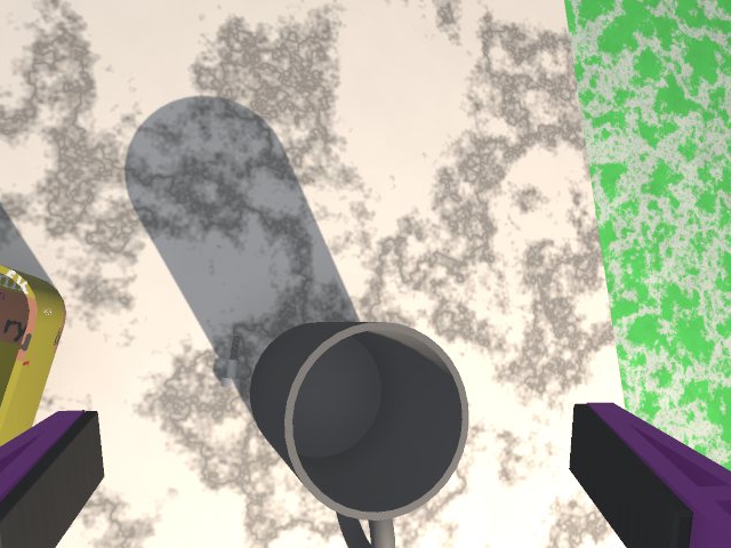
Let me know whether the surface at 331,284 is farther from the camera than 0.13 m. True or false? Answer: true
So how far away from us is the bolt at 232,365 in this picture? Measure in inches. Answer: approx. 12.0 in
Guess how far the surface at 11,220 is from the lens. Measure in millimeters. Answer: approx. 284 mm
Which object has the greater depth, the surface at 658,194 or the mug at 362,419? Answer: the surface at 658,194
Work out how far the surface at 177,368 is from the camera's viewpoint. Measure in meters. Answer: approx. 0.303 m
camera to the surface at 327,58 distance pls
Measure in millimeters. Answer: approx. 341 mm
